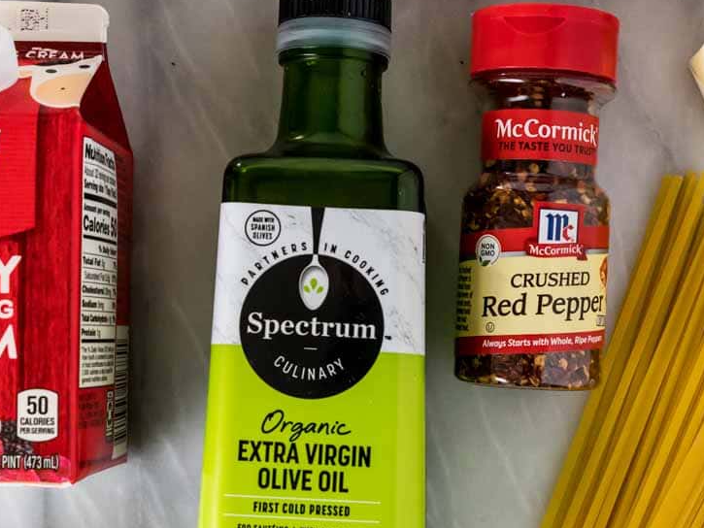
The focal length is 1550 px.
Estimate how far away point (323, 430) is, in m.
0.42
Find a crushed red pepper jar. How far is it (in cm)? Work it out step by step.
Location: (535, 202)
Edges: (525, 386), (546, 2)
Size in pixels = √((546 − 525)² + (386 − 2)²) = 385 px
Actual size ≈ 11.1 cm
Distance from the camera = focal length × actual size ÷ size in pixels = 1550 × 11.1 ÷ 385 = 44.7 cm
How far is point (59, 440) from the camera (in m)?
0.42
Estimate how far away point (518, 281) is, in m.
0.44
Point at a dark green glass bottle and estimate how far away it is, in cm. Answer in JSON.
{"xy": [318, 364], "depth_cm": 42.4}
